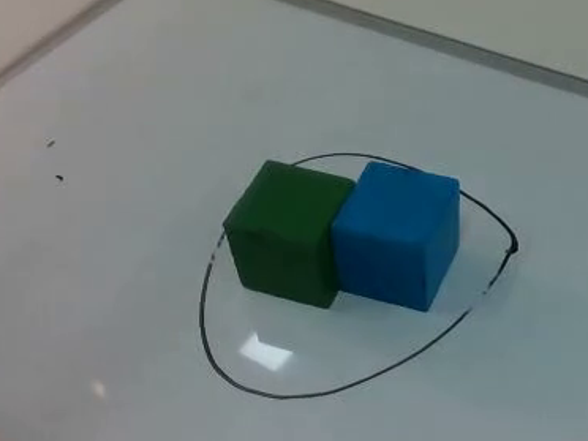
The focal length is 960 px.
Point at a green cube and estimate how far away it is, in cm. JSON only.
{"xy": [278, 225], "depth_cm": 46.2}
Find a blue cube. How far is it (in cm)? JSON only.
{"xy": [394, 233], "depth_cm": 45.6}
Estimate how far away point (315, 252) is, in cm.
45.7
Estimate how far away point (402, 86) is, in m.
0.619
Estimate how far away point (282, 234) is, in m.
0.459
